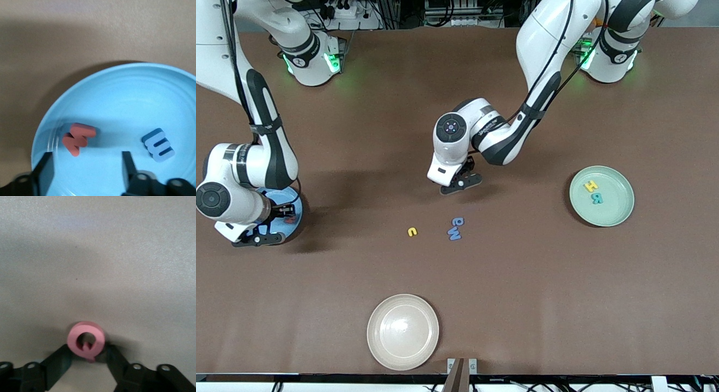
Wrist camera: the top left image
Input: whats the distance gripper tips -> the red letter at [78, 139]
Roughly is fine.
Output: Measured at the fingertips, my distance to the red letter at [78, 139] is 23 mm.
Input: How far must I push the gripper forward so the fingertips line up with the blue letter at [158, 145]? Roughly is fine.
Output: Measured along the approach axis, the fingertips are short of the blue letter at [158, 145] by 29 mm.
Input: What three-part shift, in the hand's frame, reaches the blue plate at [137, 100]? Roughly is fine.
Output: To bring the fingertips to the blue plate at [137, 100], the gripper must move 47 mm to the right, 49 mm up and 22 mm forward.
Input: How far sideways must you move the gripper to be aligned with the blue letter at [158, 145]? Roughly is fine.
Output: The horizontal offset in the image from the tool tip to the blue letter at [158, 145] is 73 mm to the right.
